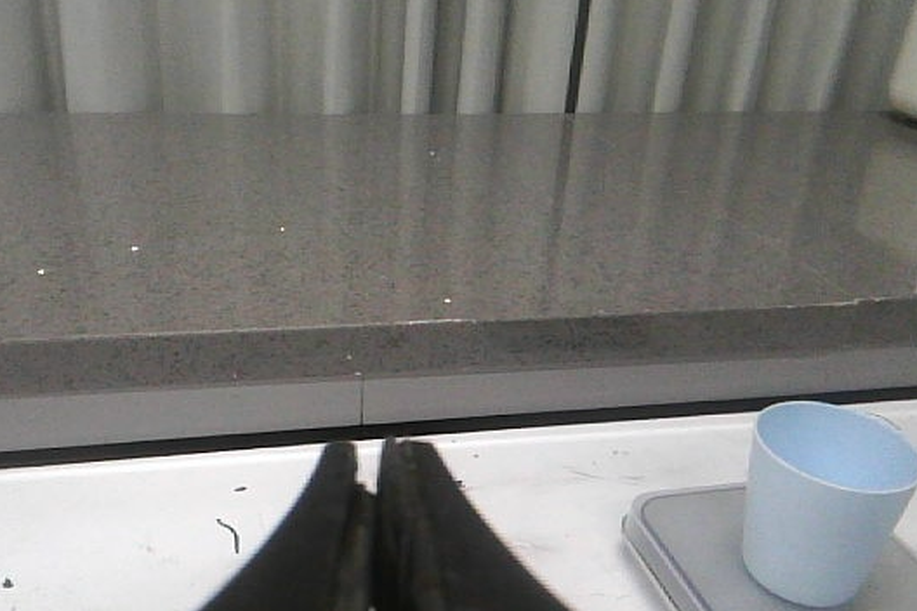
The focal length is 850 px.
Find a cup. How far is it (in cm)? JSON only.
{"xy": [843, 525], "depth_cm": 39.8}
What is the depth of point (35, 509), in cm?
53.8
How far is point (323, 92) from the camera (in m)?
1.144
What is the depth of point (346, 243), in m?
0.711
